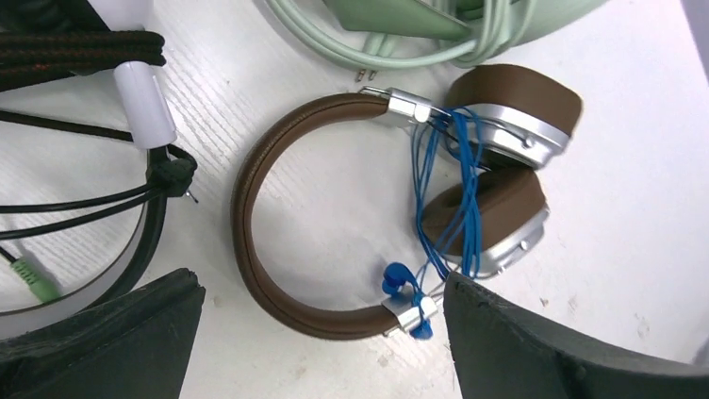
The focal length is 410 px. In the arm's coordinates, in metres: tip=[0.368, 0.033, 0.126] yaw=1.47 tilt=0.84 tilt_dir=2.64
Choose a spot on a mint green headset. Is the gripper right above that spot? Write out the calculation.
Mint green headset: at (477, 27)
Where the gripper would land: (252, 236)
Offset right in the image ≈ 0.117 m
Offset up in the image ≈ 0.121 m
Image right, in the arm's axes = (cos(yaw), sin(yaw)) = (cos(1.47), sin(1.47)) = (0.101, 0.995)
Image up, in the arm's axes = (-sin(yaw), cos(yaw)) = (-0.995, 0.101)
Move = offset right × image right + offset up × image up = 0.117 × (0.101, 0.995) + 0.121 × (-0.995, 0.101) = (-0.109, 0.129) m
Goal = tip + move = (0.368, 0.033) + (-0.109, 0.129) = (0.259, 0.162) m
Distance to move = √((-0.109)² + 0.129²) = 0.169 m
Lined up (within 0.02 m)? 0.169 ≥ 0.02, so no
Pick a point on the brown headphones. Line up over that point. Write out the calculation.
Brown headphones: at (527, 108)
Where the gripper would land: (252, 236)
Offset right in the image ≈ 0.140 m
Offset up in the image ≈ 0.076 m
Image right, in the arm's axes = (cos(yaw), sin(yaw)) = (cos(1.47), sin(1.47)) = (0.101, 0.995)
Image up, in the arm's axes = (-sin(yaw), cos(yaw)) = (-0.995, 0.101)
Move = offset right × image right + offset up × image up = 0.140 × (0.101, 0.995) + 0.076 × (-0.995, 0.101) = (-0.061, 0.147) m
Goal = tip + move = (0.368, 0.033) + (-0.061, 0.147) = (0.307, 0.180) m
Distance to move = √((-0.061)² + 0.147²) = 0.159 m
Lined up before the move (within 0.02 m)? 0.159 ≥ 0.02, so no
